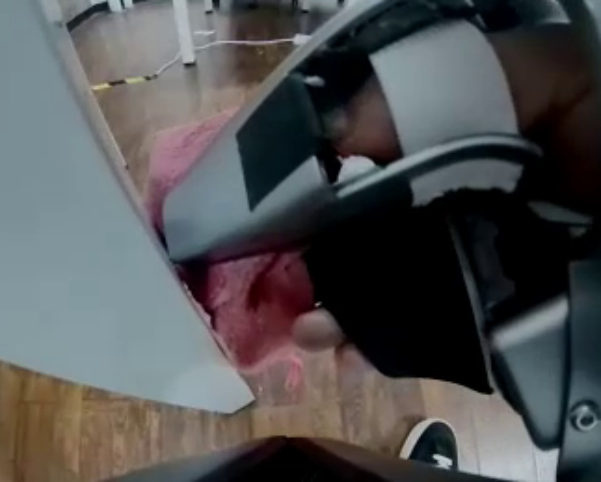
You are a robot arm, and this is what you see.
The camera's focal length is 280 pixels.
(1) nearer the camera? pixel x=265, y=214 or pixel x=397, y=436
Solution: Pixel x=265, y=214
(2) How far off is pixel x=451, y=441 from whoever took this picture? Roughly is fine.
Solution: 0.40 m
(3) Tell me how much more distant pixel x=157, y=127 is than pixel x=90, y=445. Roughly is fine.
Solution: 0.54 m
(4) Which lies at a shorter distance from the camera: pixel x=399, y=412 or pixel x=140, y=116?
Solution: Pixel x=399, y=412
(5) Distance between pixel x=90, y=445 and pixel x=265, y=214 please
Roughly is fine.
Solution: 0.59 m
